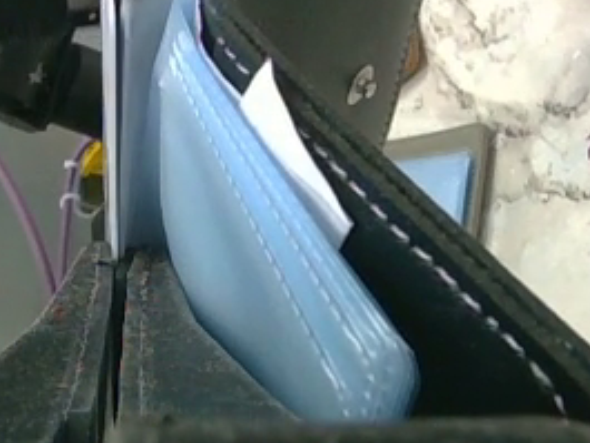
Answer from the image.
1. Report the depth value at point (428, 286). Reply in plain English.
Around 8.6 cm.
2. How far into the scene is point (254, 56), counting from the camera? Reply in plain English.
Maybe 10.2 cm.
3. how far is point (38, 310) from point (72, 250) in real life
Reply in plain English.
approx 6.8 cm
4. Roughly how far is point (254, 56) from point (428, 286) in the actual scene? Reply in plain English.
It comes to 3.5 cm.
